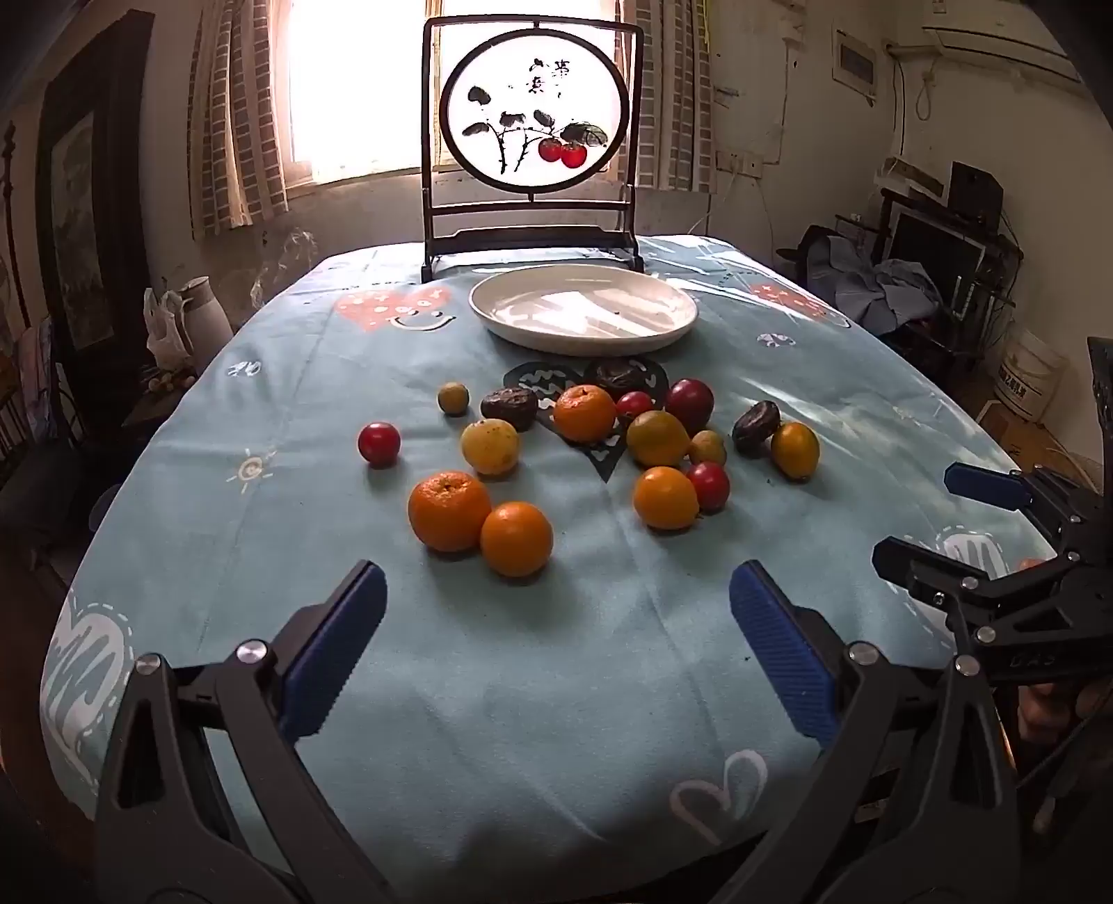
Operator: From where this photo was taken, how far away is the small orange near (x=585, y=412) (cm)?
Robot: Close to 29.5 cm.
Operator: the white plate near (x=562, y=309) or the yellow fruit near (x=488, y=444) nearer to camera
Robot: Should be the yellow fruit.
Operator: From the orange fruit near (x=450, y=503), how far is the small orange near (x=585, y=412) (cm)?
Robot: Close to 12.1 cm.
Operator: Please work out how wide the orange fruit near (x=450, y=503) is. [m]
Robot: Somewhere near 0.044 m.
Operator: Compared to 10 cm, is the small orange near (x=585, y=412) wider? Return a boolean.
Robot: False
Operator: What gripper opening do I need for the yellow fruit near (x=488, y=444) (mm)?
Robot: Around 37 mm, I'd say.
